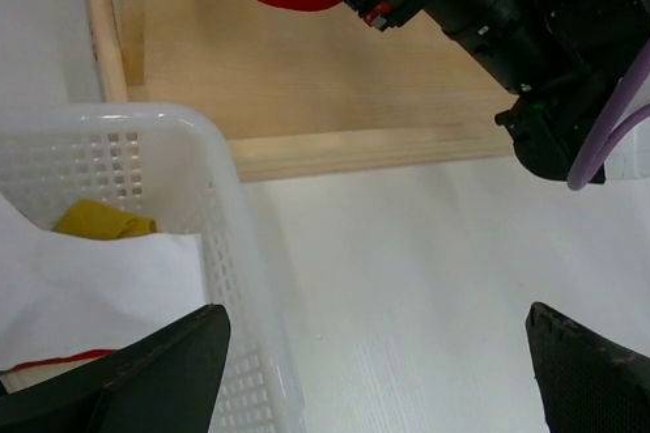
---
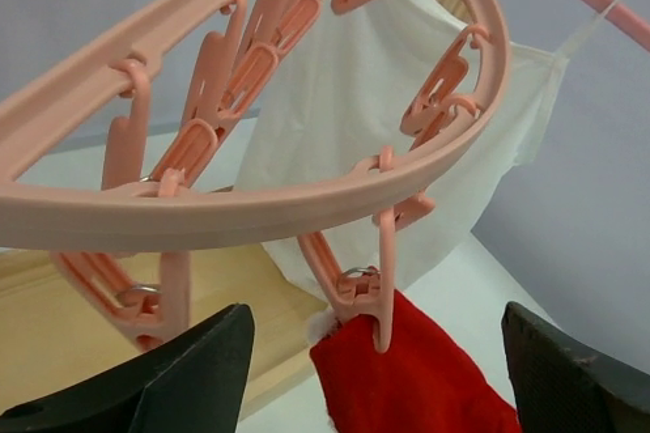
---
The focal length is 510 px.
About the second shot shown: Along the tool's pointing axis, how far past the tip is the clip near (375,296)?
1.4 centimeters
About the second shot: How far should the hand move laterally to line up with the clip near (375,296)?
right 0.1 centimeters
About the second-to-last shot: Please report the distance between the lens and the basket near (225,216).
31.1 centimeters
